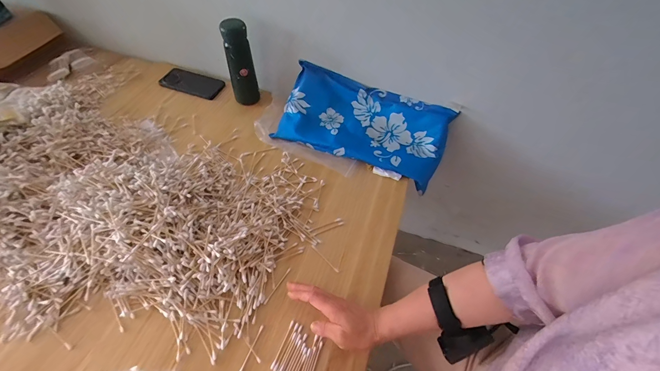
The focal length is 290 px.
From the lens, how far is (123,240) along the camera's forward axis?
437mm

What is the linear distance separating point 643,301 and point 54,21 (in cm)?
125.5

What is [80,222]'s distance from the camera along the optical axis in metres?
0.460

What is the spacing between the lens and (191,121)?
65.9 centimetres

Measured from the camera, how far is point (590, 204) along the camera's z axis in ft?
1.875

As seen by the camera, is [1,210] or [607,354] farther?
[1,210]

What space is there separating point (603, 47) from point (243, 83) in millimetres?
624

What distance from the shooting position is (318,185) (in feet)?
1.908

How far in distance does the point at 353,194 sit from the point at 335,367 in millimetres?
294

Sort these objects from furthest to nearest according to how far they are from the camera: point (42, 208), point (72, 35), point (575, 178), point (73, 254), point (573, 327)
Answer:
1. point (72, 35)
2. point (575, 178)
3. point (42, 208)
4. point (73, 254)
5. point (573, 327)

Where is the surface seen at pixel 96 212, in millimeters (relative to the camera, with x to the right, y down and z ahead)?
(-367, 42, 450)

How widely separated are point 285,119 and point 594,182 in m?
0.616

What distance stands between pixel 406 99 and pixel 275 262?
16.40 inches

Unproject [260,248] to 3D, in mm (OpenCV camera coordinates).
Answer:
(-119, 108, 489)

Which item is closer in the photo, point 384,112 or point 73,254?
point 73,254

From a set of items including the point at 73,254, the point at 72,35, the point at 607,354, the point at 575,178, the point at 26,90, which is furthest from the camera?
the point at 72,35

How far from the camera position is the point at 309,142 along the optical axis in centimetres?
62.5

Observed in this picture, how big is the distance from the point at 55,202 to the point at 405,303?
1.947ft

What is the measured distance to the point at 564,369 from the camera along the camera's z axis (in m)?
0.209

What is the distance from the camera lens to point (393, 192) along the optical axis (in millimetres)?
577

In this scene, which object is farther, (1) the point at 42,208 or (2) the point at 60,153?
(2) the point at 60,153

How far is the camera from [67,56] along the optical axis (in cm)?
74.9

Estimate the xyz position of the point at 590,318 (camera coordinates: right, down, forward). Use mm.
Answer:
(209, 107, 229)
